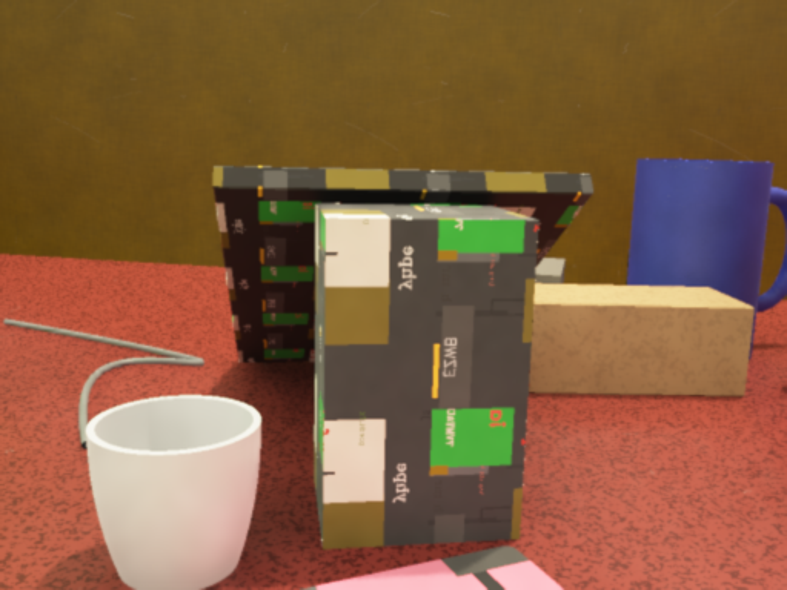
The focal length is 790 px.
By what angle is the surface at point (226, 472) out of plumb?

About 3°

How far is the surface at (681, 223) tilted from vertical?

About 0°

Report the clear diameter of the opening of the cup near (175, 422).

About 1.7 inches

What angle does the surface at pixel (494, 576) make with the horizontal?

About 0°

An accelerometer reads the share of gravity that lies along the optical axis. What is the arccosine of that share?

About 79°

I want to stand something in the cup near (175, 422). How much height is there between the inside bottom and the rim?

About 1.4 inches

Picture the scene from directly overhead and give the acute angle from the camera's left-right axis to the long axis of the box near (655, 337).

About 1°

